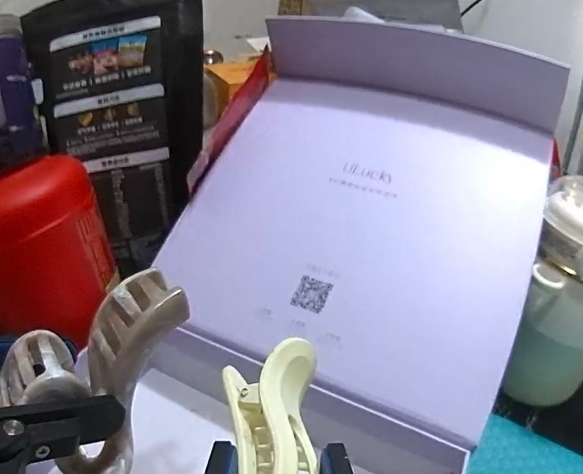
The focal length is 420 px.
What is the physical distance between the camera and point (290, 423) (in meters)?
0.119

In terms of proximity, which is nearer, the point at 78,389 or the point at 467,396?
the point at 78,389

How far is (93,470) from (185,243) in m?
0.161

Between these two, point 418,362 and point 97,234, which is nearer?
point 418,362

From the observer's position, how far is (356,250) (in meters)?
0.239

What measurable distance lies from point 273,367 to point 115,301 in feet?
0.210

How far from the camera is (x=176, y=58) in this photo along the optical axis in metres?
0.281

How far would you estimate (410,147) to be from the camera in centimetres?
27.1

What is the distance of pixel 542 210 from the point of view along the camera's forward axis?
22.6cm

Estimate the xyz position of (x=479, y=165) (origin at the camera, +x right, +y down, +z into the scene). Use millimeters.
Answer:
(119, -51, 252)

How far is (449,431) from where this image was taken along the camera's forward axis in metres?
0.177

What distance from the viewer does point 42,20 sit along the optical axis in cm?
25.4

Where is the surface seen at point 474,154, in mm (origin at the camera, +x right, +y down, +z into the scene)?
(118, -60, 257)

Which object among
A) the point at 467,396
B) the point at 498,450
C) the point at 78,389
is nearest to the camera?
the point at 78,389

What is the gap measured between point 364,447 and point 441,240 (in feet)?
0.405

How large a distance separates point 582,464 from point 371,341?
179mm

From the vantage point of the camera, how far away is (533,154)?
0.816ft

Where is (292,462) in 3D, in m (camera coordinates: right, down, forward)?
(0.000, 0.058, 0.099)

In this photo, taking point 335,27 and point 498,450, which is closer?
point 498,450

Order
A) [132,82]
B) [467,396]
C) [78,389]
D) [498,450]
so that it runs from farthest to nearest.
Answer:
[132,82] → [498,450] → [467,396] → [78,389]

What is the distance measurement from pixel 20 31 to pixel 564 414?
50.1 centimetres

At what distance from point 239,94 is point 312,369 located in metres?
0.232

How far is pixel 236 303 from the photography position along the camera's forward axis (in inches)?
9.42
